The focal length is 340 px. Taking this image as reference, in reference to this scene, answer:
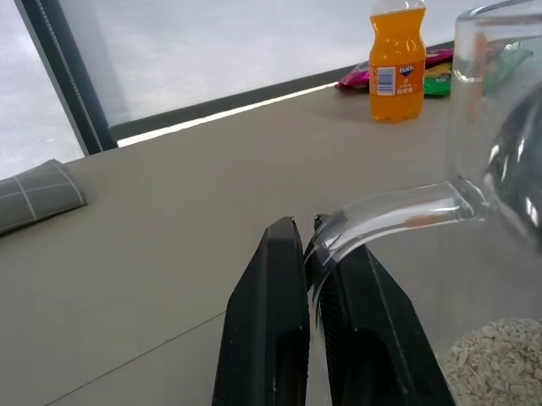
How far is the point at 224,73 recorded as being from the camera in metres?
0.725

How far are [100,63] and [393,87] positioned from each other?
20.62 inches

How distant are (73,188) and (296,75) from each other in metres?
0.625

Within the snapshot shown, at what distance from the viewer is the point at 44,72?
0.573 m

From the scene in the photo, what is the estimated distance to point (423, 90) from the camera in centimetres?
39.9

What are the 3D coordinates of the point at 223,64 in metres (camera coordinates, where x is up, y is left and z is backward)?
(0.301, 0.105, -0.717)

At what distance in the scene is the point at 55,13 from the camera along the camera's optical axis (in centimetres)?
54.9

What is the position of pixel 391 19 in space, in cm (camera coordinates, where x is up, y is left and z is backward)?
(20.3, -13.2, -36.4)

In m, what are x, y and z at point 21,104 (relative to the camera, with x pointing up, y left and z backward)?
(0.172, 0.435, -0.570)

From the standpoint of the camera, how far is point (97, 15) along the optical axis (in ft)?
1.912

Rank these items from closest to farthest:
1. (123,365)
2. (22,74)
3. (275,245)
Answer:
(275,245), (123,365), (22,74)

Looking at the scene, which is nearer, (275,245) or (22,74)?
(275,245)

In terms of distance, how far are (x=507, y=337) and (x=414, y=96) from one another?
33.5 centimetres

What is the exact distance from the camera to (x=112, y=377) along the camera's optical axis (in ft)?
0.479

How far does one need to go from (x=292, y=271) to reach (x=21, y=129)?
27.37 inches

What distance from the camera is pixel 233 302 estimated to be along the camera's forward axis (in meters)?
0.066

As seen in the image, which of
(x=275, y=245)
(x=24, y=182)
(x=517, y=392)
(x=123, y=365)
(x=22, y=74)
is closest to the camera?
(x=275, y=245)

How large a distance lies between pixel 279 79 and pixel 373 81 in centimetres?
42.7

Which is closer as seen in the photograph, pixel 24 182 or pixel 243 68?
pixel 24 182

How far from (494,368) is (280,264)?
0.327ft

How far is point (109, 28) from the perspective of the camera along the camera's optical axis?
599mm

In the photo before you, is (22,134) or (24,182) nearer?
(24,182)

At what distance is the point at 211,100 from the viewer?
2.415ft
